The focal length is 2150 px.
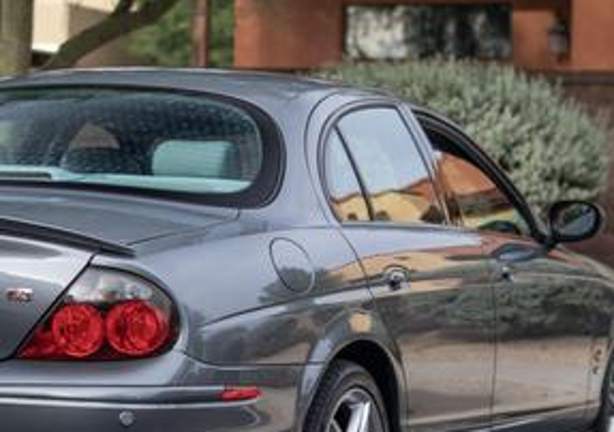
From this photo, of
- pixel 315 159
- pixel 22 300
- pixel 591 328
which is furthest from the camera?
pixel 591 328

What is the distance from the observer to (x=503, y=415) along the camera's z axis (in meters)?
7.71

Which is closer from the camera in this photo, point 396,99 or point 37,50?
point 396,99

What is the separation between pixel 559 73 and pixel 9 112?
36.2 feet

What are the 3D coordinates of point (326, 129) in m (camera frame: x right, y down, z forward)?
(0.06, -0.28, 6.90)

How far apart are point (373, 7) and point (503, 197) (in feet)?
65.3

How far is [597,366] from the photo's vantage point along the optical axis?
8.78m

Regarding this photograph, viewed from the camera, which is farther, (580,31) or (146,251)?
(580,31)

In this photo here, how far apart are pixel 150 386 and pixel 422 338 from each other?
1.53m

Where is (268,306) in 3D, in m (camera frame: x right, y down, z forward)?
(-0.11, 0.26, 6.07)

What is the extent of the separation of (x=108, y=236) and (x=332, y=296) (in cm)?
86

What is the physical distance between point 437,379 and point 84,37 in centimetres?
1084

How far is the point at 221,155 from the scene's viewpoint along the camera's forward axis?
259 inches

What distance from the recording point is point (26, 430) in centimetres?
564

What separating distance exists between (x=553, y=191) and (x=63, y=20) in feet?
126

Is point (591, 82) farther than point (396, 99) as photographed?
Yes

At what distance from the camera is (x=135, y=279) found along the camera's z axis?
573 cm

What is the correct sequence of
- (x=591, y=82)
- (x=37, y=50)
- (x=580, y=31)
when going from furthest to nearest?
(x=37, y=50) > (x=580, y=31) > (x=591, y=82)

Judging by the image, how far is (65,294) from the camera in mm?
5690

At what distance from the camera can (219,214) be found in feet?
20.4

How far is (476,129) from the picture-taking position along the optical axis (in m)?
15.0

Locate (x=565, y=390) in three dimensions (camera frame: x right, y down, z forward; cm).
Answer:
(100, 67, 837)

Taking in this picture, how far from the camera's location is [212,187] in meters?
6.46
